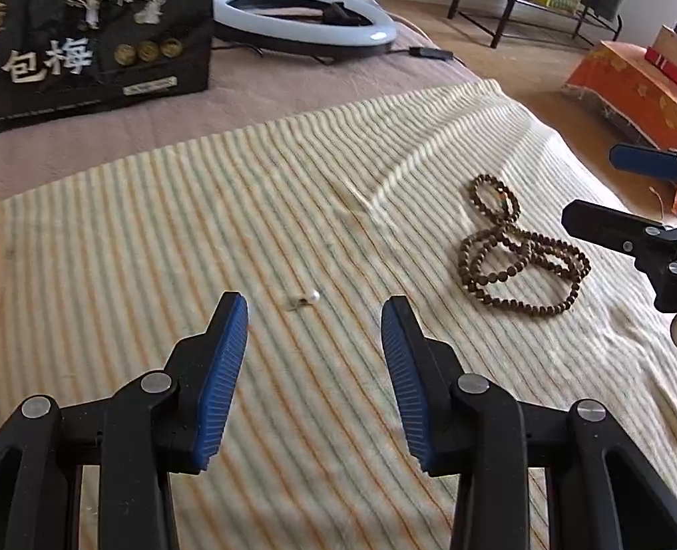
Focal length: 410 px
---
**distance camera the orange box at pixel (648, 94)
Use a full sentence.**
The camera is separated from the orange box at pixel (648, 94) by 43.3 in.

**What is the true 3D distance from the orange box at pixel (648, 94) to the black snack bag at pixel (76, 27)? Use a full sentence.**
Measured in 3D, the distance from the orange box at pixel (648, 94) to the black snack bag at pixel (76, 27) is 66.7 in.

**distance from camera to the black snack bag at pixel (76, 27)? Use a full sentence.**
The distance between the lens and the black snack bag at pixel (76, 27) is 8.8 in.

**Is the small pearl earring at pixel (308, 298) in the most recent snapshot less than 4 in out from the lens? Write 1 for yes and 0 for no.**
0

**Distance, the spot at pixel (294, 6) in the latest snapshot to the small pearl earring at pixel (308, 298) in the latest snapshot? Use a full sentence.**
The distance separating the spot at pixel (294, 6) in the latest snapshot and the small pearl earring at pixel (308, 298) in the latest snapshot is roughly 18.9 in.

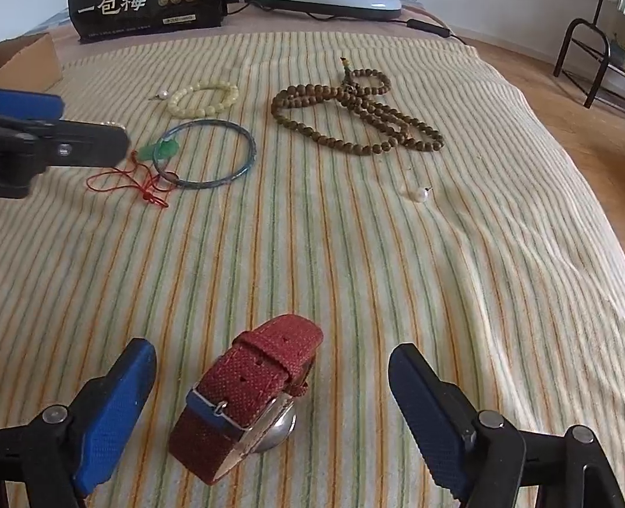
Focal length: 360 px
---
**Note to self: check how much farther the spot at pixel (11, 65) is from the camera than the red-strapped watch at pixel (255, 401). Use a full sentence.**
Taking the red-strapped watch at pixel (255, 401) as the reference, the spot at pixel (11, 65) is farther away by 5.4 in.

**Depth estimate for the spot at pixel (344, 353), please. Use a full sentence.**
The camera depth at the spot at pixel (344, 353) is 5.9 in.

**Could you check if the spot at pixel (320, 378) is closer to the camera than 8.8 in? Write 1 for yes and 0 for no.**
1

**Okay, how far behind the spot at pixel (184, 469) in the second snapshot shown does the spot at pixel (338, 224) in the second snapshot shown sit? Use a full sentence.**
Seen from the camera, the spot at pixel (338, 224) in the second snapshot shown lies further off than the spot at pixel (184, 469) in the second snapshot shown by about 3.2 in.

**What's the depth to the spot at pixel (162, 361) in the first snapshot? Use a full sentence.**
The estimated depth of the spot at pixel (162, 361) in the first snapshot from the camera is 7.3 in.

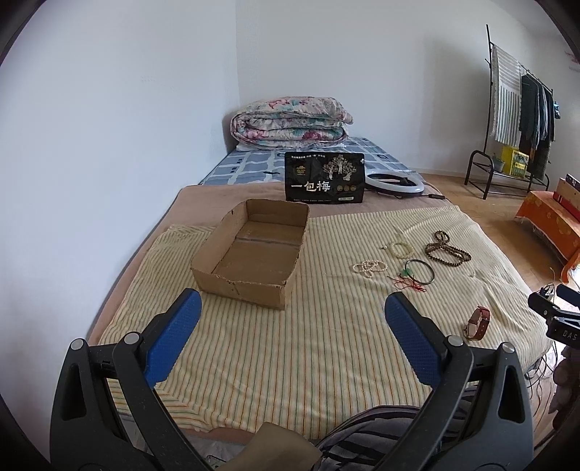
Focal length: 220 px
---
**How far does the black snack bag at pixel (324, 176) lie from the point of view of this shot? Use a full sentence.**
Seen from the camera, the black snack bag at pixel (324, 176) lies at a depth of 24.7 in.

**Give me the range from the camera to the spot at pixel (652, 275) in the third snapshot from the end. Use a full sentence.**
The spot at pixel (652, 275) in the third snapshot from the end sits 5.2 in from the camera.

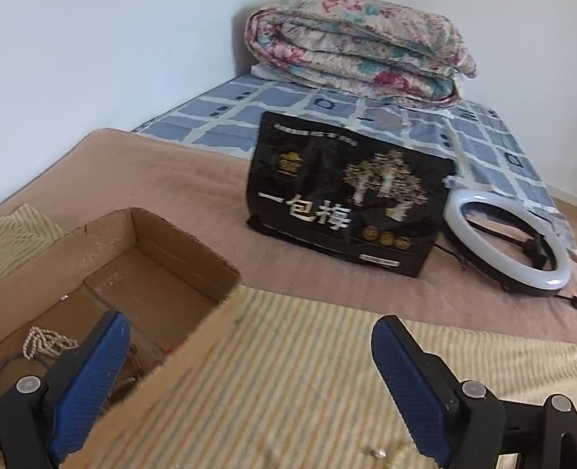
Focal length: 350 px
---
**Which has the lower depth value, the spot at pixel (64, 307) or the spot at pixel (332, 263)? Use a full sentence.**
Looking at the spot at pixel (64, 307) and the spot at pixel (332, 263), what sits nearer the lens is the spot at pixel (64, 307).

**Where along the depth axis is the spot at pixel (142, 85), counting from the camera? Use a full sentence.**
The z-distance from the camera to the spot at pixel (142, 85) is 27.5 in.

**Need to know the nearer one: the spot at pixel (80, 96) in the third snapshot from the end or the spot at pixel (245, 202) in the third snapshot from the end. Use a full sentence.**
Of the spot at pixel (80, 96) in the third snapshot from the end and the spot at pixel (245, 202) in the third snapshot from the end, the one in front from the camera's view is the spot at pixel (245, 202) in the third snapshot from the end.

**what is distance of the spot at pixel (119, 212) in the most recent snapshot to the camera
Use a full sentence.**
Seen from the camera, the spot at pixel (119, 212) in the most recent snapshot lies at a depth of 13.5 in.

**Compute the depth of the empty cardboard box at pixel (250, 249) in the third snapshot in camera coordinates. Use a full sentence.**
The empty cardboard box at pixel (250, 249) in the third snapshot lies at roughly 18.5 in from the camera.

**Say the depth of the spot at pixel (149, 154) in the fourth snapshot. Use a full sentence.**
The photo places the spot at pixel (149, 154) in the fourth snapshot at a depth of 22.4 in.

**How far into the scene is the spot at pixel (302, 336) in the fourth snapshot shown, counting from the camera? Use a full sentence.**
As far as I can tell, the spot at pixel (302, 336) in the fourth snapshot shown is 13.0 in from the camera.

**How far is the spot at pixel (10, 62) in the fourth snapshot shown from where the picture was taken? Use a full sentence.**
Seen from the camera, the spot at pixel (10, 62) in the fourth snapshot shown lies at a depth of 14.1 in.

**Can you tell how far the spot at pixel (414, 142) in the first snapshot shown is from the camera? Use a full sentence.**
The estimated depth of the spot at pixel (414, 142) in the first snapshot shown from the camera is 13.1 in.

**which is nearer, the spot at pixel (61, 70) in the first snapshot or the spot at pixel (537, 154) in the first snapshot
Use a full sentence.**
Of the spot at pixel (61, 70) in the first snapshot and the spot at pixel (537, 154) in the first snapshot, the camera is closer to the spot at pixel (61, 70) in the first snapshot.

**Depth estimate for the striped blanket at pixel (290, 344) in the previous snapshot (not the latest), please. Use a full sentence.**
The depth of the striped blanket at pixel (290, 344) in the previous snapshot (not the latest) is 11.5 in.

